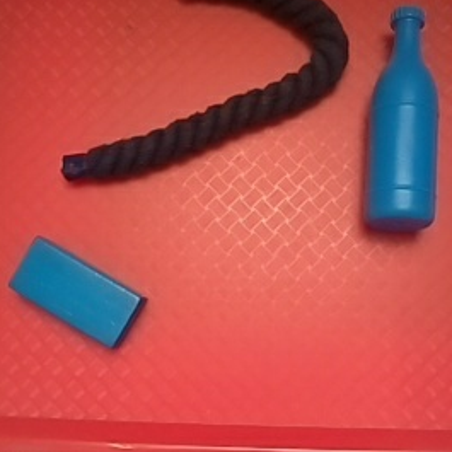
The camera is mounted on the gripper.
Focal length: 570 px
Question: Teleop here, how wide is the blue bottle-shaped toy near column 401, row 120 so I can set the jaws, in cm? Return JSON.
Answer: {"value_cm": 3.2}

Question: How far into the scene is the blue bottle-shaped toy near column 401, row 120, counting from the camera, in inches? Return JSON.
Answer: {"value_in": 10.7}

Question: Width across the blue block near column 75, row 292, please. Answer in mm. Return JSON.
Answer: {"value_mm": 31}

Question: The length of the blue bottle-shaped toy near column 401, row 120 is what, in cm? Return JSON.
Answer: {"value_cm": 11.5}

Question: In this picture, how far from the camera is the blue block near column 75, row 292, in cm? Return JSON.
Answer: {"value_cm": 28.3}

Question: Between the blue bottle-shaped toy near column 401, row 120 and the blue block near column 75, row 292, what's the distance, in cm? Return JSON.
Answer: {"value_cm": 18.2}

